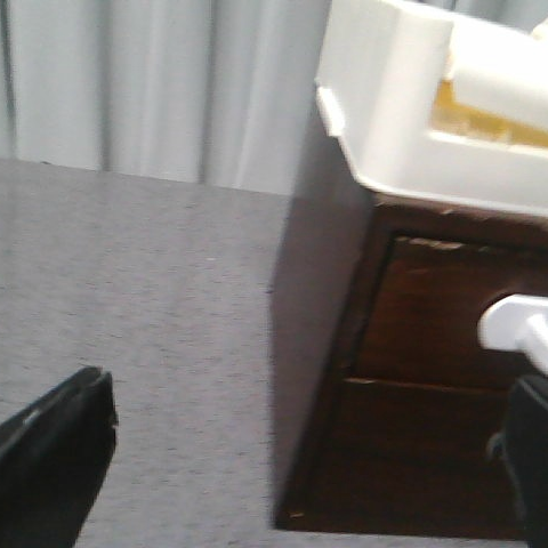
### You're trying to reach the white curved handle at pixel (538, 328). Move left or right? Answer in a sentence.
In the photo, the white curved handle at pixel (538, 328) is found to the right of the gripper.

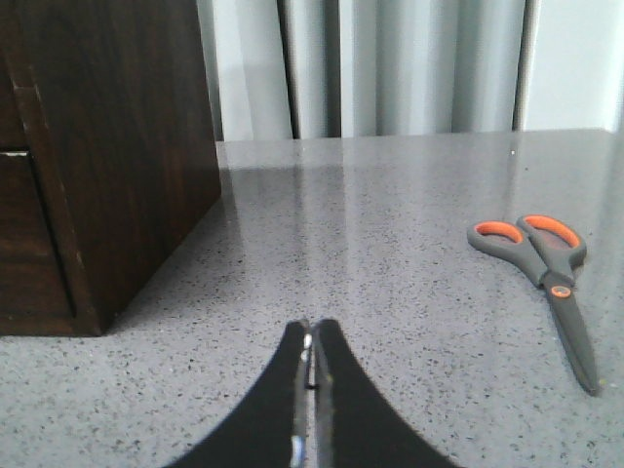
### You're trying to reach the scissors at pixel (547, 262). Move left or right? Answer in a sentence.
In the photo, the scissors at pixel (547, 262) is found to the right of the gripper.

